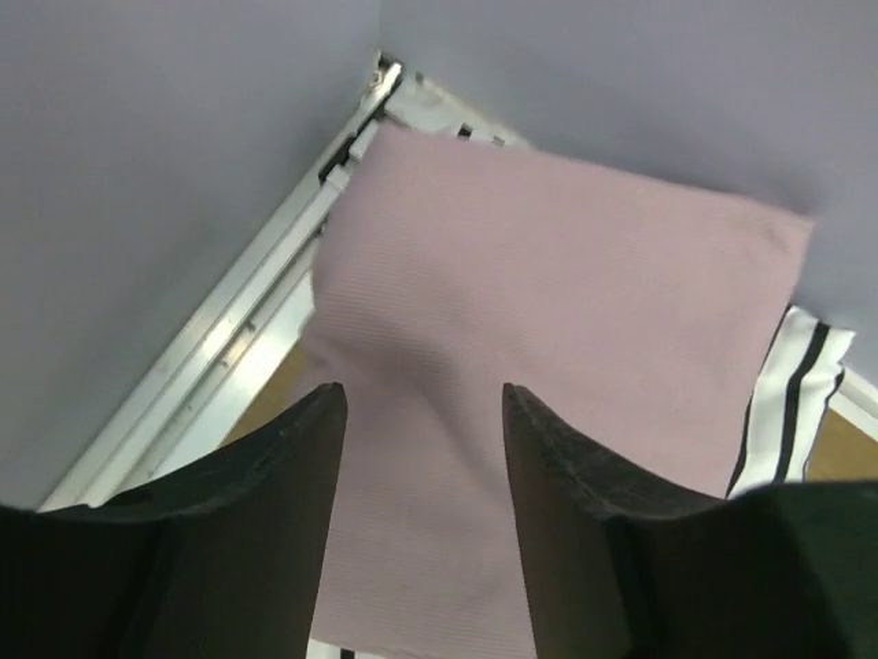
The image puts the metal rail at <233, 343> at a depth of 24.2cm.
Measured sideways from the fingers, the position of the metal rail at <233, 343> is 8.8cm to the left.
